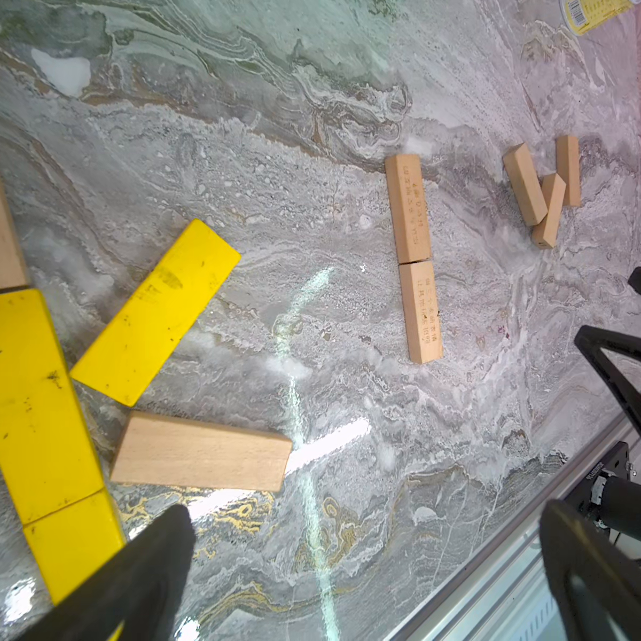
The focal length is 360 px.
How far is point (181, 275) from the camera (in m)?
0.18
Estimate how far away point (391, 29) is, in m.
0.28
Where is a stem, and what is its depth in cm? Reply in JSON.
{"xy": [20, 400], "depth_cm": 14.9}
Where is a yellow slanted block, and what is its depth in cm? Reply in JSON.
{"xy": [156, 314], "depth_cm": 17.8}
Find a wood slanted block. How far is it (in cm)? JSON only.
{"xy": [203, 453], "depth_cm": 19.2}
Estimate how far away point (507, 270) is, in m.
0.37
